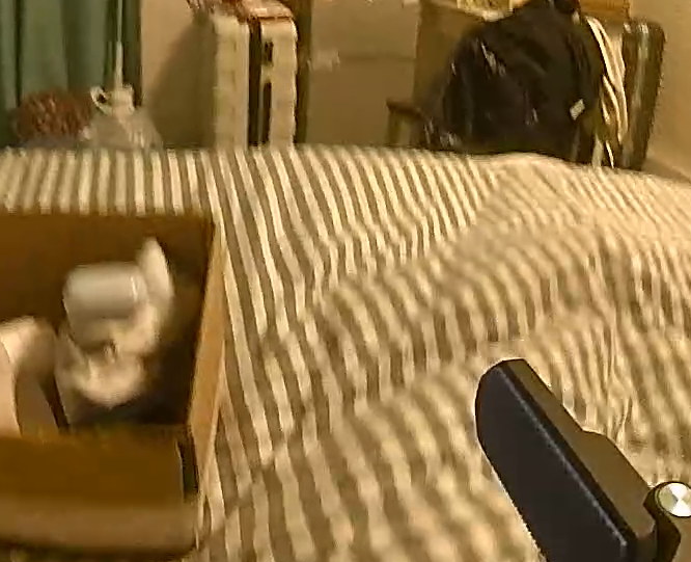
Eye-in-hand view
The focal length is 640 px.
### Give the pixel coordinates of any box. Not visible? Then just say 'absent'.
(x=51, y=480)

### Quick check: how far is the spot at pixel (x=230, y=475) from the spot at pixel (x=617, y=294), in m? Digits only.
0.323

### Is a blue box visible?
No

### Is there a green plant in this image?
No

